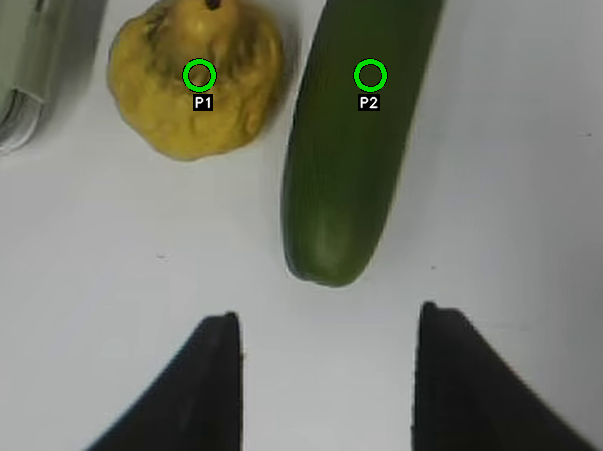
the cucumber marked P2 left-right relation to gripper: right
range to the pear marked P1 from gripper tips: 8in
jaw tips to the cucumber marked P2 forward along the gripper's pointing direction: 8in
